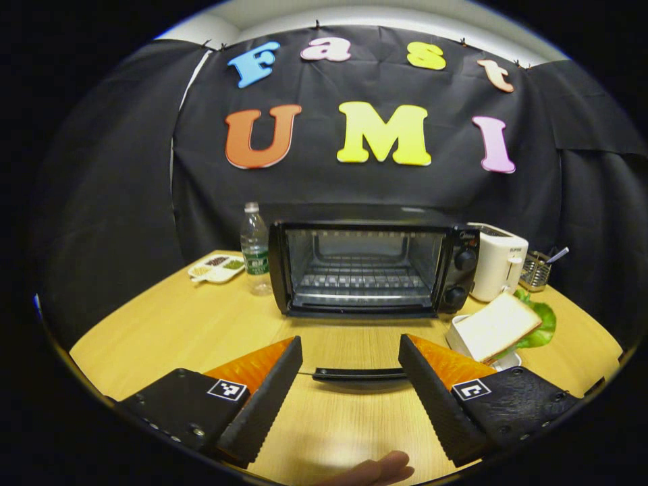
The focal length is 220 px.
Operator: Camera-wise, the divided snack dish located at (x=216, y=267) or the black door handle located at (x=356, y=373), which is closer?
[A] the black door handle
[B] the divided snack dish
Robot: A
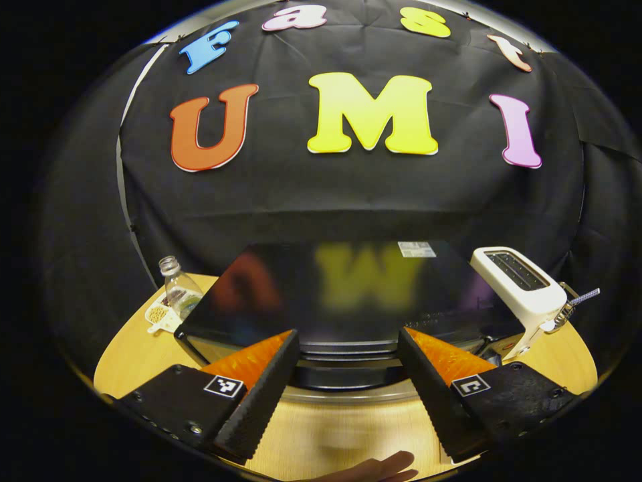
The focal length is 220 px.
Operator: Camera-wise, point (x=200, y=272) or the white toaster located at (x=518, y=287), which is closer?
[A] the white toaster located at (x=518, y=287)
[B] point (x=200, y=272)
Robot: A
